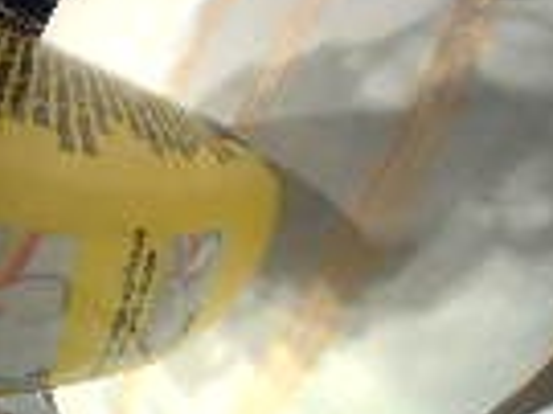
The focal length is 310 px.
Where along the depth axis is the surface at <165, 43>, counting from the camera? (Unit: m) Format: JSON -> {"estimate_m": 0.174}
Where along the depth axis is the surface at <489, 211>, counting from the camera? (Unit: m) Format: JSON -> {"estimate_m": 0.067}
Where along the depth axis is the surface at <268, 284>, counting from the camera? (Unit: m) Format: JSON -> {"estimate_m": 0.103}
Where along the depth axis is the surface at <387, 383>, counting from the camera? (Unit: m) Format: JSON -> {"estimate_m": 0.076}
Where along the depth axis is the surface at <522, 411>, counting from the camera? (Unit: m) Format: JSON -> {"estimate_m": 0.052}
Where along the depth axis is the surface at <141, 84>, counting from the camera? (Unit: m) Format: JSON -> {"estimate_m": 0.180}
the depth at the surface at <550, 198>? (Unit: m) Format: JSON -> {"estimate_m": 0.058}
